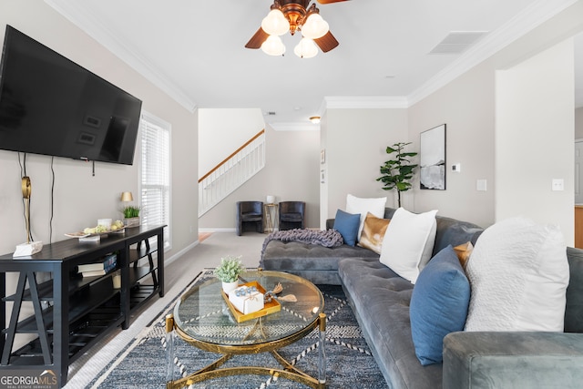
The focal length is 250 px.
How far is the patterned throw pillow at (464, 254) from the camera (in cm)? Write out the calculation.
Edge pixels: (455, 246), (465, 267)
Real size: about 12.1 cm
Size in the image = sqrt((465 - 455)^2 + (267 - 246)^2) = 23 px
Distance = focal length * real size / size in the image = 250 * 12.1 / 23 = 131.5 cm
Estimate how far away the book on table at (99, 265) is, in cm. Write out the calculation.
Edge pixels: (77, 272), (116, 258)
Real size: about 32.1 cm
Size in the image = sqrt((116 - 77)^2 + (272 - 258)^2) = 41 px
Distance = focal length * real size / size in the image = 250 * 32.1 / 41 = 195.7 cm
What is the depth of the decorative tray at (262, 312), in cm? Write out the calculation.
Edge pixels: (232, 315), (277, 300)
Real size: about 26.8 cm
Size in the image = sqrt((277 - 232)^2 + (315 - 300)^2) = 47 px
Distance = focal length * real size / size in the image = 250 * 26.8 / 47 = 142.6 cm
